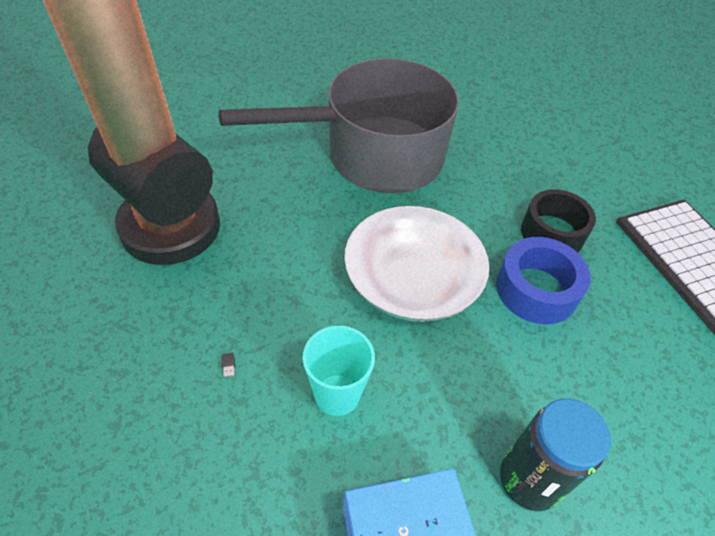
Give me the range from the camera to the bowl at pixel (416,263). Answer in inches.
around 31.1 inches
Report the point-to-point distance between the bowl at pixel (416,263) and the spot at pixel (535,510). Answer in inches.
around 13.7 inches
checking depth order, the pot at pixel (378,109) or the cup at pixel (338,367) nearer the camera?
the cup
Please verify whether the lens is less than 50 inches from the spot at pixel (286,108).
yes
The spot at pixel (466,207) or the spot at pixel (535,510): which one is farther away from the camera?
the spot at pixel (466,207)
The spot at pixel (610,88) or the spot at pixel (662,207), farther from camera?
the spot at pixel (610,88)
